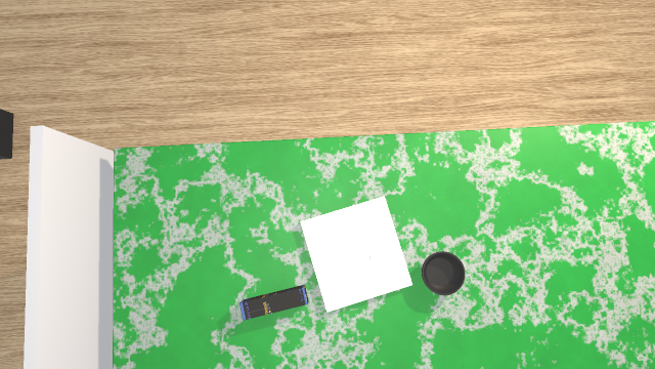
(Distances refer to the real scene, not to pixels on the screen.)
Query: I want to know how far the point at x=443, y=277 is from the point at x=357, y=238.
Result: 0.18 meters
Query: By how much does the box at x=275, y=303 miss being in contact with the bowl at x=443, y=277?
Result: 0.22 meters
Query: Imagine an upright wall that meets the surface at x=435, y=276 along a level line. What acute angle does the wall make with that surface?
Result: 90°
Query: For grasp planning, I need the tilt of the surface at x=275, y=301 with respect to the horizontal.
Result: 0°
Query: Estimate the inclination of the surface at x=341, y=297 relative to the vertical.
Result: 90°
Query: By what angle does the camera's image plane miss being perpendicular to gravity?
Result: 6°
